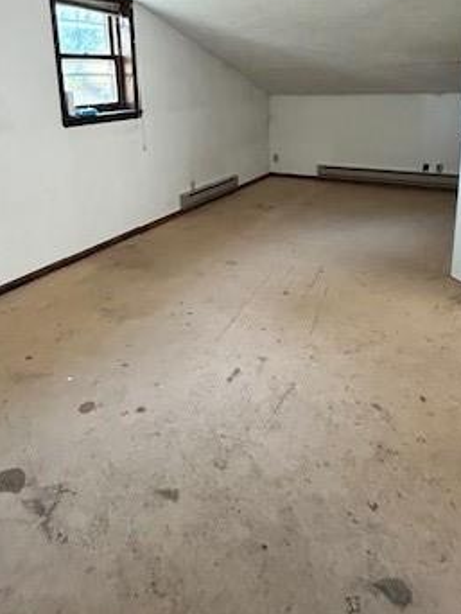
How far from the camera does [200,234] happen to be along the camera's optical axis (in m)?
4.28

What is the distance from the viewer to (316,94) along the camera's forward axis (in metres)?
5.58

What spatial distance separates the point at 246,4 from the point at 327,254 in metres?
2.02

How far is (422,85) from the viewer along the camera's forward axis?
4776mm

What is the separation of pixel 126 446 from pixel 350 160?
4.74 metres

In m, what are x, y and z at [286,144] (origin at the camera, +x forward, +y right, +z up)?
(6.02, 0.71, 2.11)

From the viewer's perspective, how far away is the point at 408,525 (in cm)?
172

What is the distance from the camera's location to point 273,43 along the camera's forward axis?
4113 mm

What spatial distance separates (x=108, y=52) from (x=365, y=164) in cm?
335

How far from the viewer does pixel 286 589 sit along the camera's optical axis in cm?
155

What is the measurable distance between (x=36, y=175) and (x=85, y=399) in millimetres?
1726

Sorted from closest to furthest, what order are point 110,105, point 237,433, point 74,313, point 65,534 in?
1. point 65,534
2. point 237,433
3. point 74,313
4. point 110,105

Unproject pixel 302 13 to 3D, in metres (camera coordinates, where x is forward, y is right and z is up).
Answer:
(3.43, 0.56, 2.28)

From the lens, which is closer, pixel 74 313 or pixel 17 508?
pixel 17 508

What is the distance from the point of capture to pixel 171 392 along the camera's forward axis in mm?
2315

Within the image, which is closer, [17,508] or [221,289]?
[17,508]

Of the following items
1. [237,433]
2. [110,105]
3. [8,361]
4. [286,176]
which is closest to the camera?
[237,433]

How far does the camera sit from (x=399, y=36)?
3683 millimetres

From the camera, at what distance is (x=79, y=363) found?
2524 millimetres

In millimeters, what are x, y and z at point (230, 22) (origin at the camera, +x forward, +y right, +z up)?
(3724, 2, 2398)

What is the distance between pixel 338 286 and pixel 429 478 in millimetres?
1563

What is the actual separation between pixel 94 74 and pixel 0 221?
1387mm

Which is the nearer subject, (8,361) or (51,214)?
(8,361)
